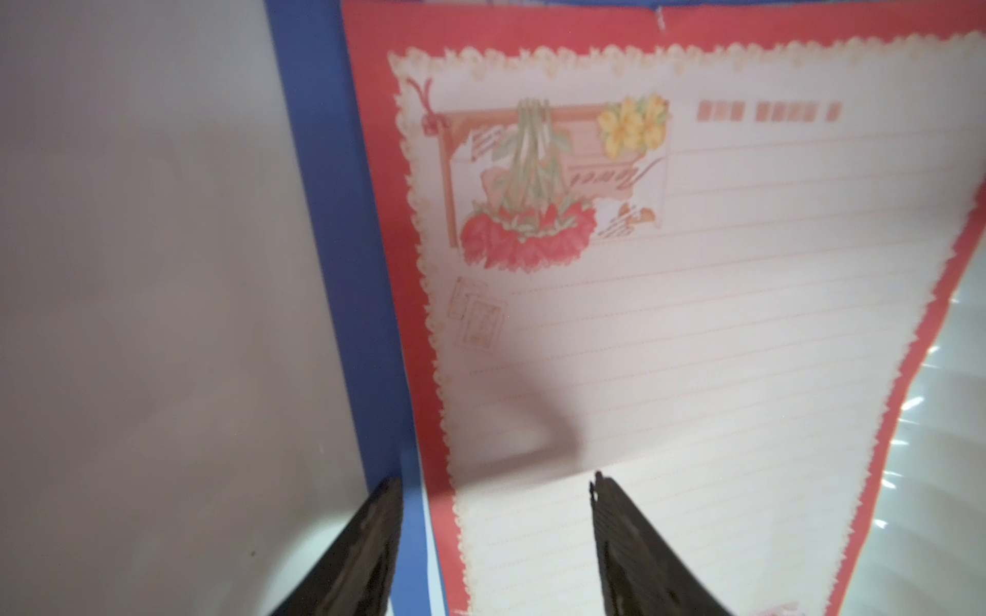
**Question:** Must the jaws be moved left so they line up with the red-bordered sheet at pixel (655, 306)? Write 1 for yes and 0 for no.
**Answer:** 0

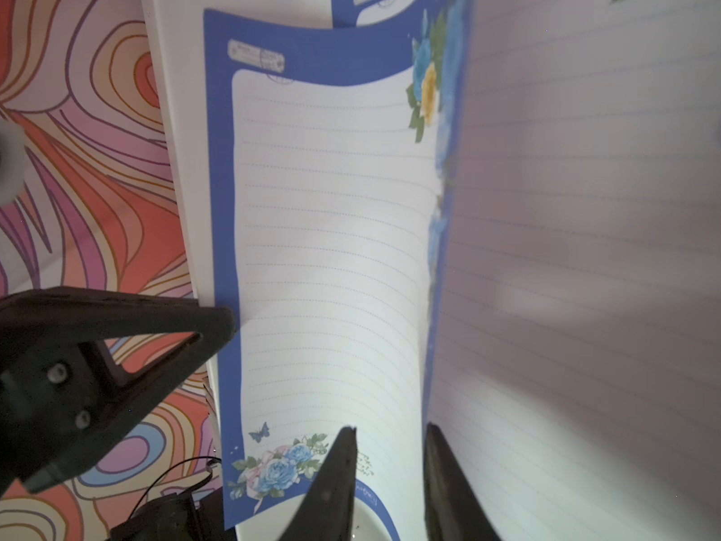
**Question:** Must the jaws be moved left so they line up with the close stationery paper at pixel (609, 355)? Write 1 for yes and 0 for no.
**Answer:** 0

